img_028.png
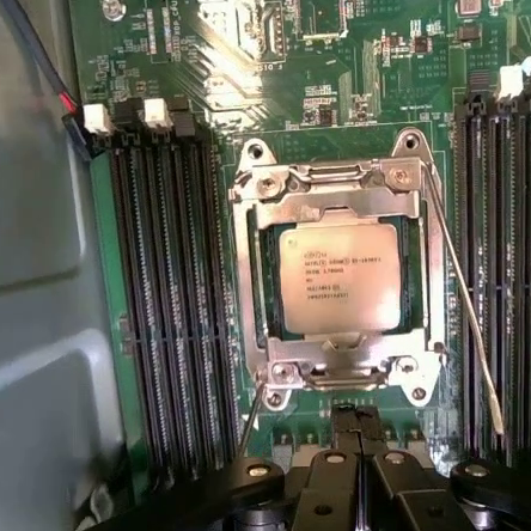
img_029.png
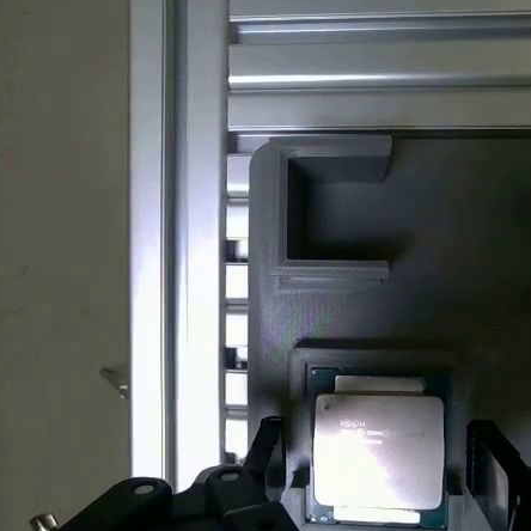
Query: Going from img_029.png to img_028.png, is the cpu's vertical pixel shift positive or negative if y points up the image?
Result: positive
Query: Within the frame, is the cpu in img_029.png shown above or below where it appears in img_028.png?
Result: below
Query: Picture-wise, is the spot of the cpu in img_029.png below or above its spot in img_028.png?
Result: below
